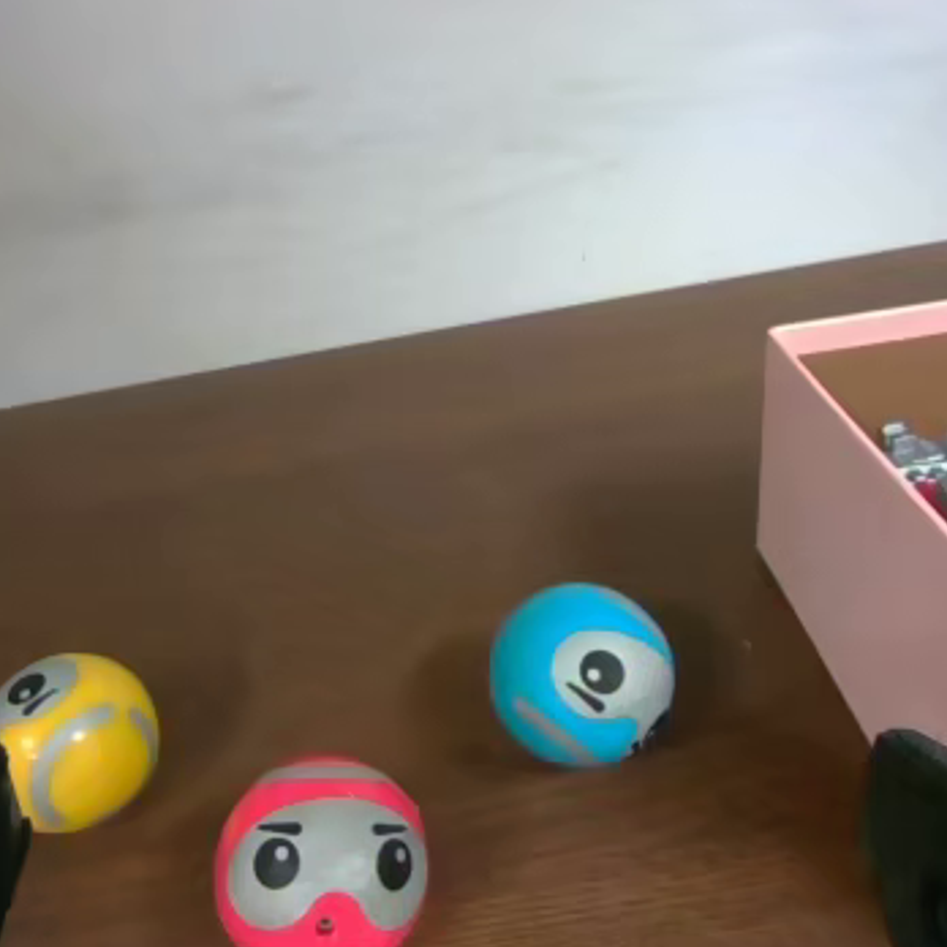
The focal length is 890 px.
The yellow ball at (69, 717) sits 27.6 cm from the camera.
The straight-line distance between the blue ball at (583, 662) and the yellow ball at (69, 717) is 16.1 cm.
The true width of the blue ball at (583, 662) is 5.5 cm.
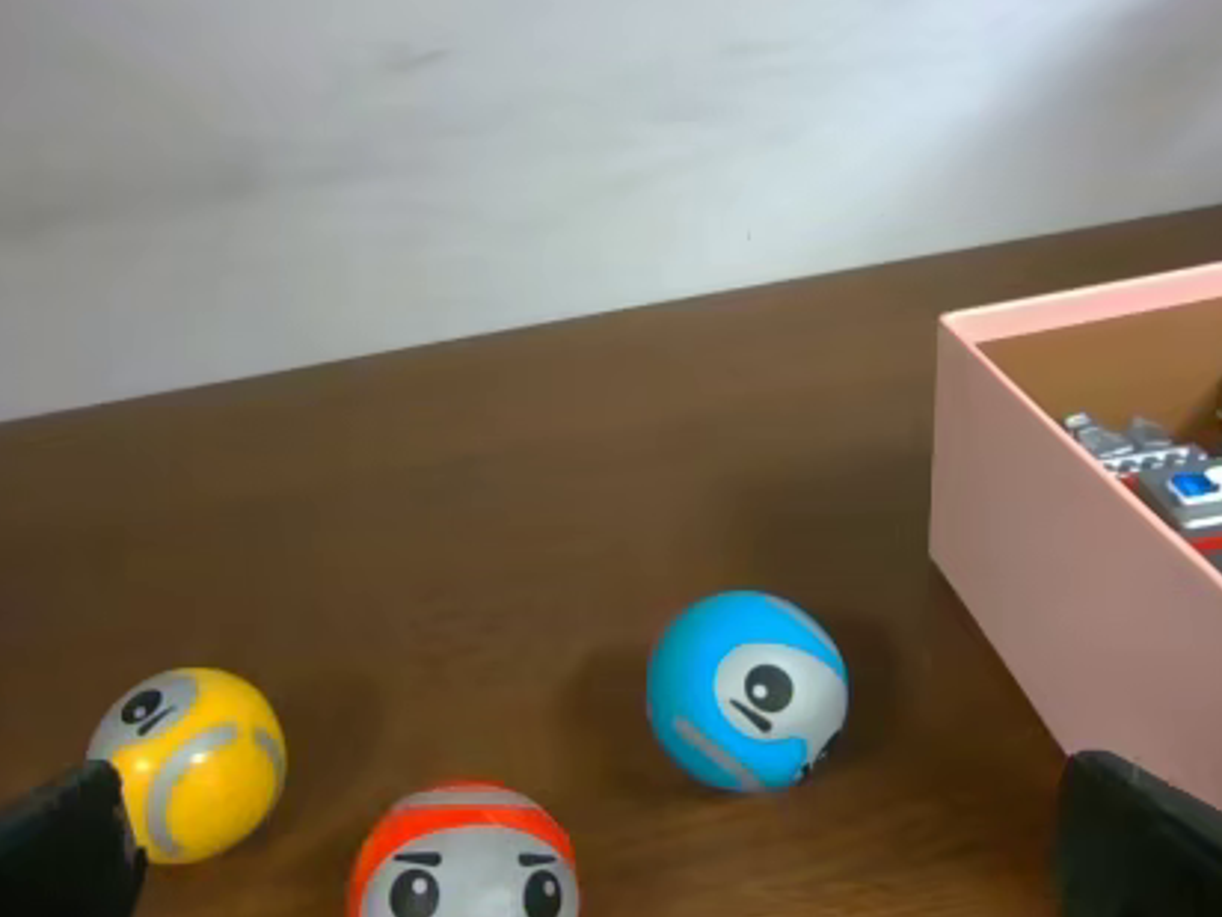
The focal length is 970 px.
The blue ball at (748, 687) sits 26.3 cm from the camera.
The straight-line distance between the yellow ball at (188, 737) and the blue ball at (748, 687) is 16.1 cm.
